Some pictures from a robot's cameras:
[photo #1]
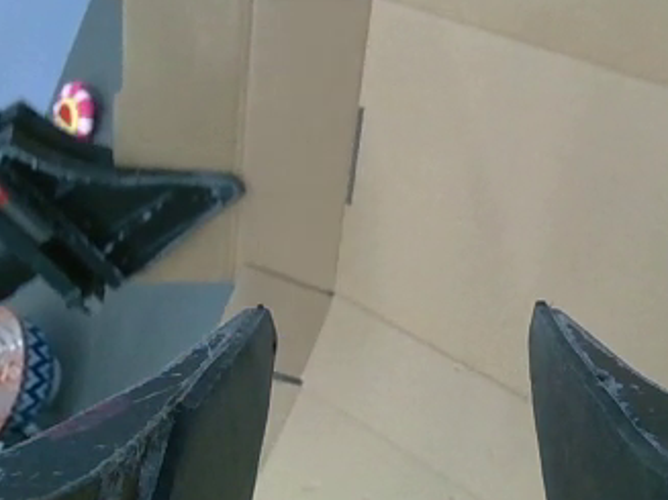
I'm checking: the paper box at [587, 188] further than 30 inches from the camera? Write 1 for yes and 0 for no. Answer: 0
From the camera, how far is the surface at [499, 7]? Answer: I'd estimate 13.9 inches.
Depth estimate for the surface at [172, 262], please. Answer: It's 18.1 inches away.
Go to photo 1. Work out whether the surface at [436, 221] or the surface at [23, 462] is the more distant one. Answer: The surface at [436, 221].
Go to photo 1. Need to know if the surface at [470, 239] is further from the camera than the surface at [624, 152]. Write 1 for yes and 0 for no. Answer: 1
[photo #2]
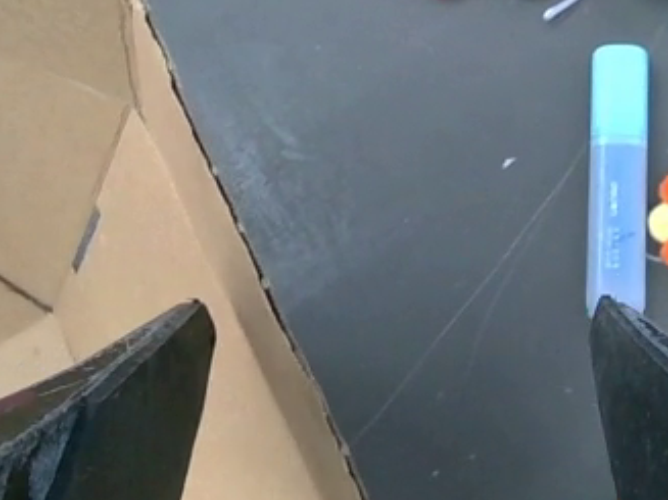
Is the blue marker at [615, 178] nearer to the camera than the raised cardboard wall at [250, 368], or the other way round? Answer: The raised cardboard wall is closer to the camera.
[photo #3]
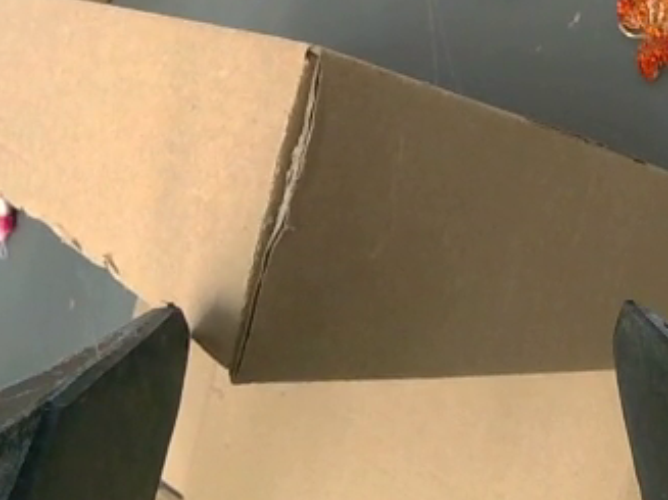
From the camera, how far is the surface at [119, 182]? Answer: It's roughly 7.1 inches from the lens.
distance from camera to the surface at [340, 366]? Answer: Approximately 6.2 inches.
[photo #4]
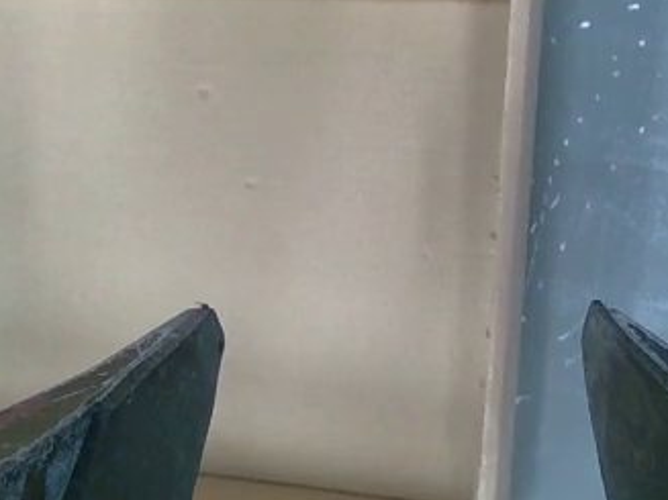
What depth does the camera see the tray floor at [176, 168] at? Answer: The depth is 11.5 inches.
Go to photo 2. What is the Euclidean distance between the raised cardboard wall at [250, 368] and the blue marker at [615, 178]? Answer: About 7.8 inches.
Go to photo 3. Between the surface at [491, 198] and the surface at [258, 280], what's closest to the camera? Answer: the surface at [258, 280]
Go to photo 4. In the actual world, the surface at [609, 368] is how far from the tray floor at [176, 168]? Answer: About 7.9 inches, straight-line.
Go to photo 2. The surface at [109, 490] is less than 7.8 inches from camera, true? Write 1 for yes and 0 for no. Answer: 1
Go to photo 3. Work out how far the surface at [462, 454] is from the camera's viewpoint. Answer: Approximately 12.9 inches.
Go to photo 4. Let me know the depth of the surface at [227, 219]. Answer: It's about 11.5 inches away.
